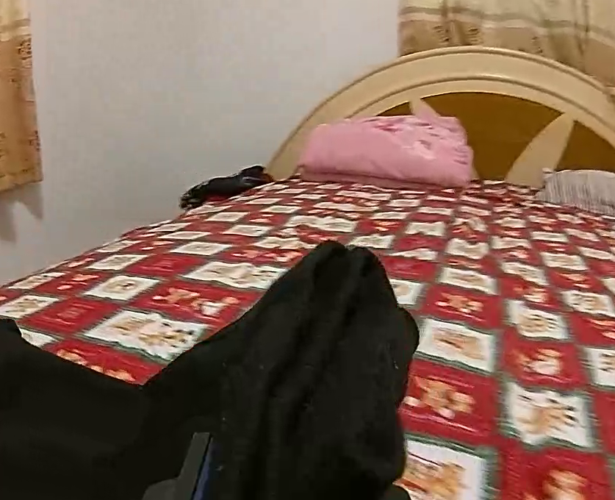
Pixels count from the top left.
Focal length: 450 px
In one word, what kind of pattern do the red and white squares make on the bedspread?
Checkered

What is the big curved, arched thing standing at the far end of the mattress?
It is the headboard of the bed.

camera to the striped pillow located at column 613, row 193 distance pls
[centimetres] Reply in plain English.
About 126 cm.

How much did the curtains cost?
Can't tell from the photo.

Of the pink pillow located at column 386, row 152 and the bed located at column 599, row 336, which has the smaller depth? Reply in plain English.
The bed.

